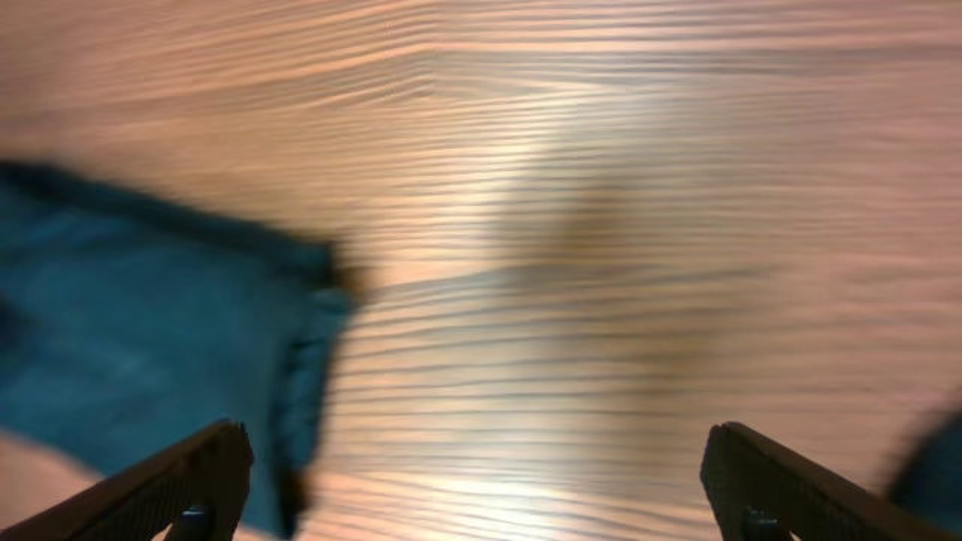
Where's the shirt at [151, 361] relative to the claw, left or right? Left
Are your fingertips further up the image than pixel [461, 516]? Yes
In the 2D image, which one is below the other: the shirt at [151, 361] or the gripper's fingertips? The gripper's fingertips
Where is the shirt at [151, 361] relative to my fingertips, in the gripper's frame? Left: 0.170 m, down: 0.078 m, forward: 0.136 m
